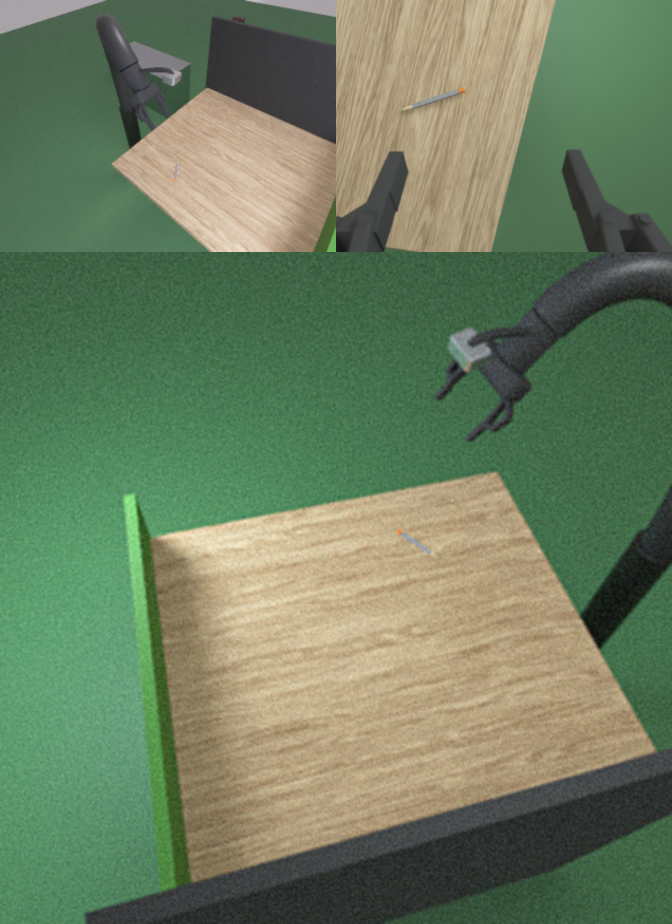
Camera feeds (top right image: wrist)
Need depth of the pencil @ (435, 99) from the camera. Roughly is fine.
~42 centimeters
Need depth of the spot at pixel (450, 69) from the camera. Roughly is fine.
~43 centimeters
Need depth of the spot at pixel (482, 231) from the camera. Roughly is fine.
~46 centimeters
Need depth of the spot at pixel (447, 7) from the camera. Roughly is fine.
~42 centimeters
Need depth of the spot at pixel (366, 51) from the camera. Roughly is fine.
~39 centimeters
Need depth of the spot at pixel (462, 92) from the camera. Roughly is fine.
~43 centimeters
